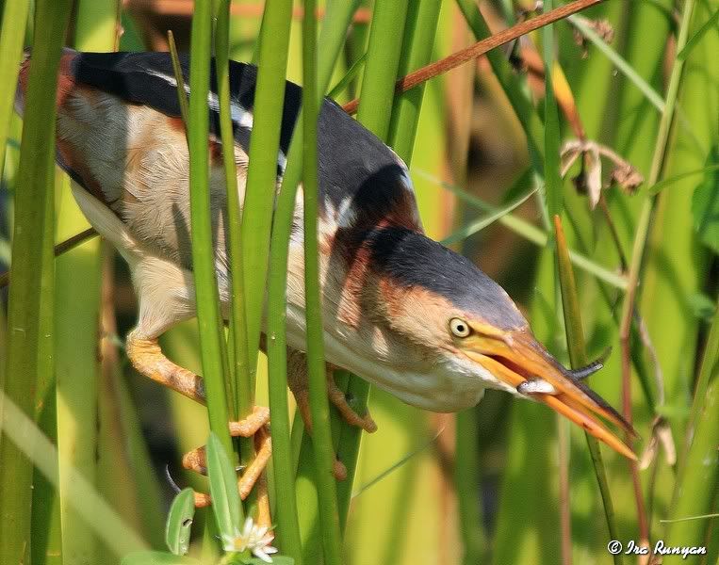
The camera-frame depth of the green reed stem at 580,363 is 17.3 in.
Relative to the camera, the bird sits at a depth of 18.1 in.
